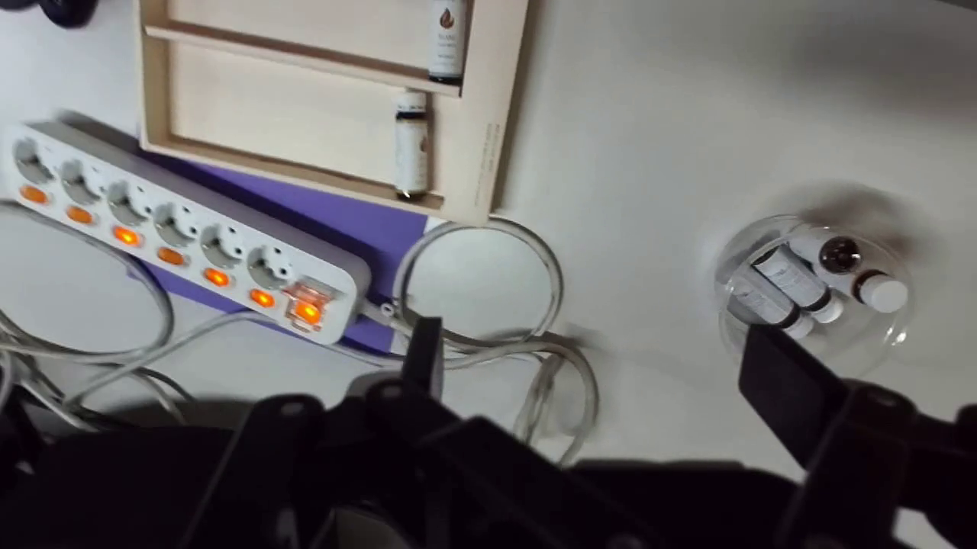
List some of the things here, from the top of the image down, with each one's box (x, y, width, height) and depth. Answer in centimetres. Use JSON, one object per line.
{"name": "wooden tray", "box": [138, 0, 391, 225], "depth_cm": 44.4}
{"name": "small white bottle", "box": [428, 0, 40, 85], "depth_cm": 39.1}
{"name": "small white bottle", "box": [394, 92, 36, 109], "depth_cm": 41.9}
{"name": "white power strip", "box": [2, 122, 369, 223], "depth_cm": 46.0}
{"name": "purple sheet", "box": [143, 153, 284, 199], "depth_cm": 47.6}
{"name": "white power cable", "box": [0, 202, 598, 262], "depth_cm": 49.0}
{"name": "clear round container", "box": [714, 215, 200, 163], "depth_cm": 44.5}
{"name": "small white bottle", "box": [788, 223, 74, 51], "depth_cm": 35.2}
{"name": "small white bottle", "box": [753, 246, 90, 78], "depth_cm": 41.3}
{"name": "small white bottle", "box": [814, 264, 95, 49], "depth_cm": 35.3}
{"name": "small white bottle", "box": [733, 268, 81, 71], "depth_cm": 42.3}

